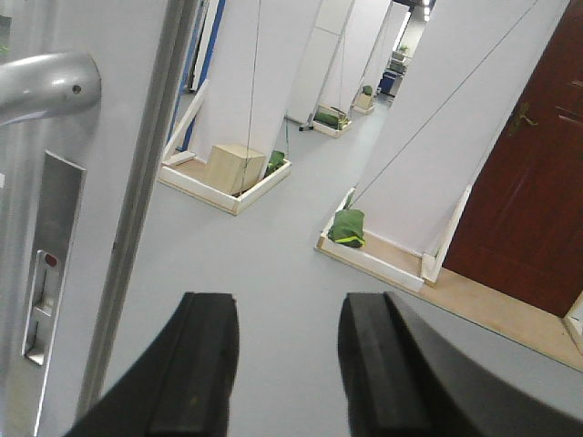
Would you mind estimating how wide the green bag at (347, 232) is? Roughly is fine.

Looks like 7 in.

